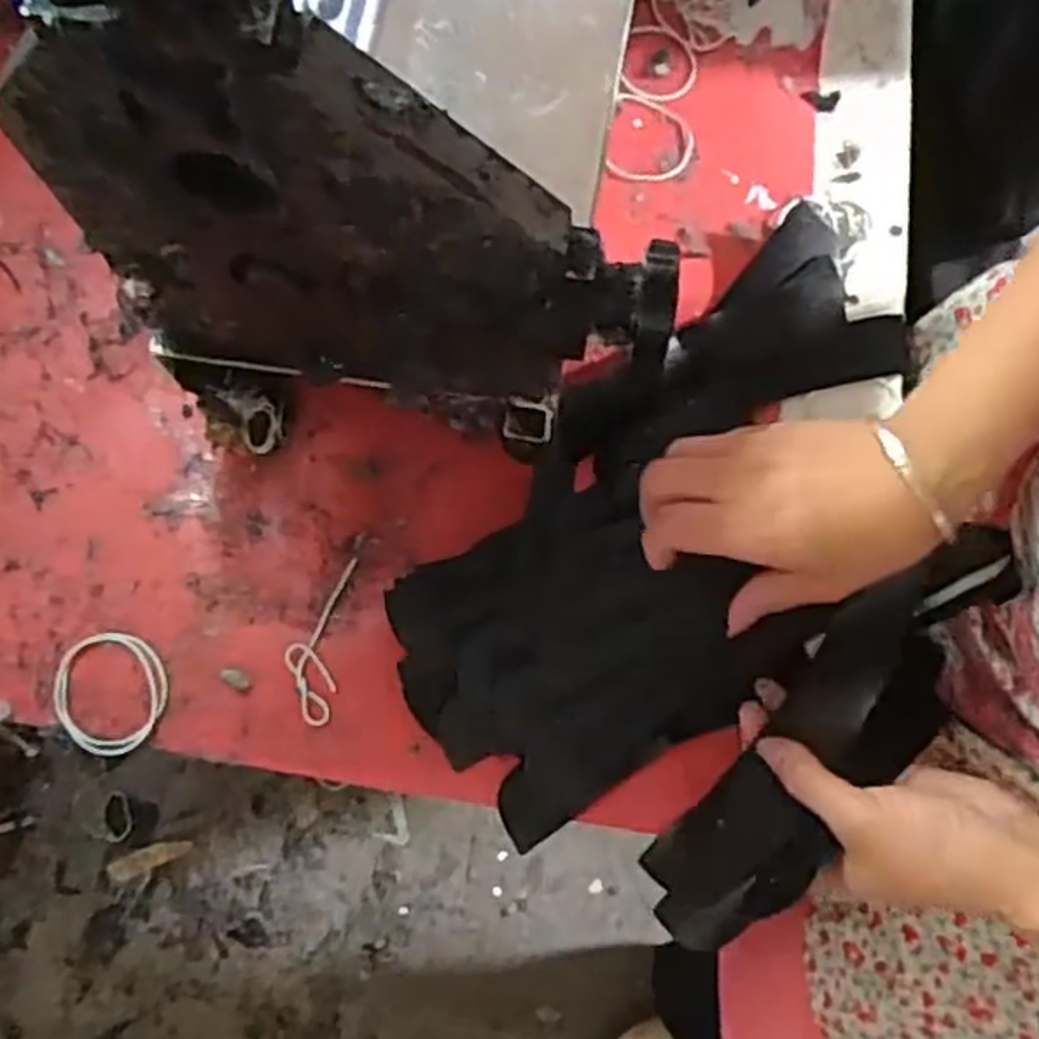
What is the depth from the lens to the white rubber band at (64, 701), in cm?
48.4
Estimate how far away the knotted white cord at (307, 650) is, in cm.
48.7
